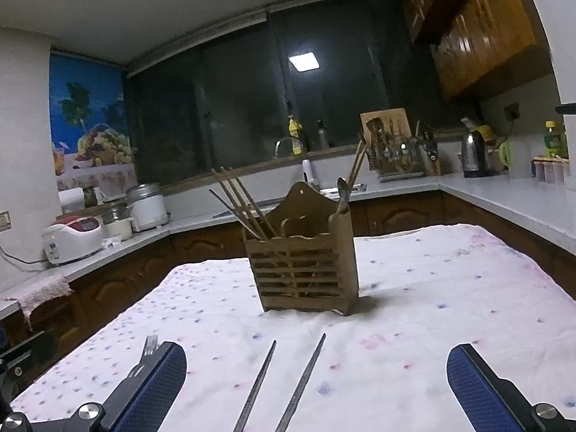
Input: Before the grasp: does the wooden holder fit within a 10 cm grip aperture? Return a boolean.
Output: false
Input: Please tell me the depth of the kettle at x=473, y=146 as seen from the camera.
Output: 129.6 cm from the camera.
